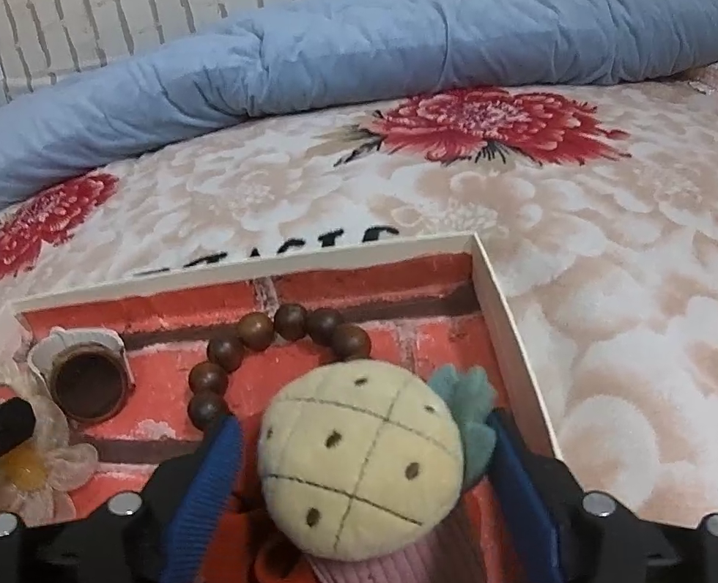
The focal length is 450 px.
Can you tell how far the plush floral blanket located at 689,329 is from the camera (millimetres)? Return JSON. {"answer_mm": 185}
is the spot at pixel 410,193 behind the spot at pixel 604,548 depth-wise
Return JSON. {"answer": true}
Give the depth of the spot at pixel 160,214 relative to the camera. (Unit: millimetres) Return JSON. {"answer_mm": 401}
